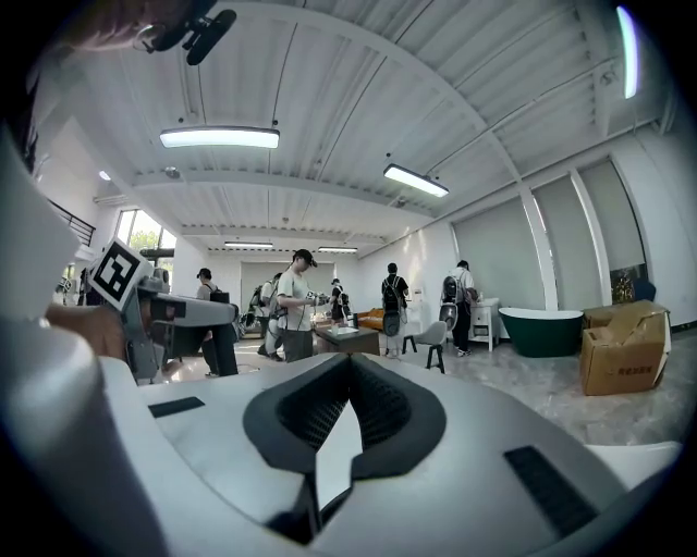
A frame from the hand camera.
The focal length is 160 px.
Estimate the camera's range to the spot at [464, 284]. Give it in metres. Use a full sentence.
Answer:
Seen from the camera, the spot at [464, 284] lies at a depth of 2.234 m.
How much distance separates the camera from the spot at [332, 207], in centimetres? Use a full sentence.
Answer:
From where the picture was taken, the spot at [332, 207] is about 315.0 cm away.
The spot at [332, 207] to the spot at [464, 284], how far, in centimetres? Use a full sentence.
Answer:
The distance separating the spot at [332, 207] and the spot at [464, 284] is roughly 273.9 cm.
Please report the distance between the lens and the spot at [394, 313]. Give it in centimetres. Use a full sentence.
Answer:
The range from the camera to the spot at [394, 313] is 271.0 cm.
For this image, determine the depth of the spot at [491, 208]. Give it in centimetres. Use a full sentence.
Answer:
Looking through the camera, the spot at [491, 208] is about 248.3 cm away.
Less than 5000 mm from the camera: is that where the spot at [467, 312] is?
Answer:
yes
